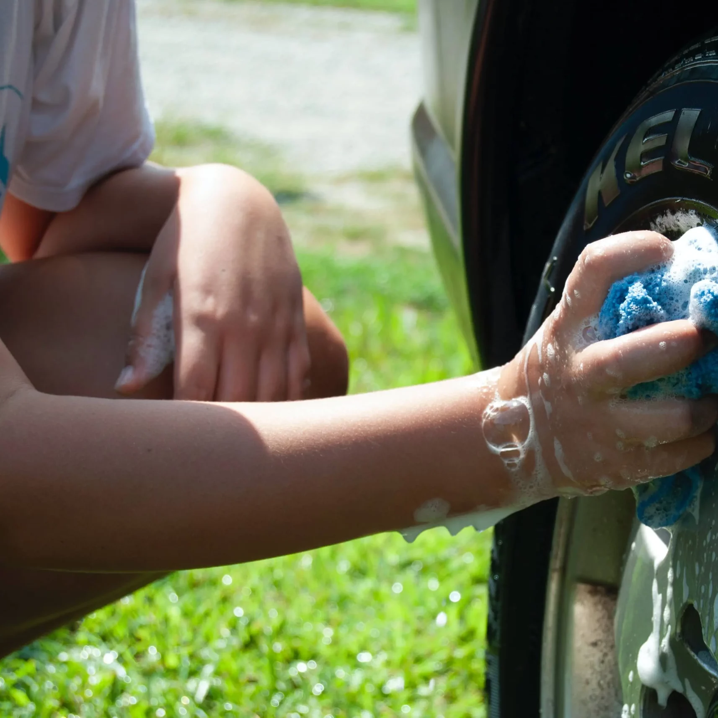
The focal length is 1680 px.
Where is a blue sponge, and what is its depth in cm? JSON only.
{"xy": [706, 375], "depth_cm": 67.9}
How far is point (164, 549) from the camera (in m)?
0.722
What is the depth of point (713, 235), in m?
0.689
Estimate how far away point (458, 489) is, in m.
0.724
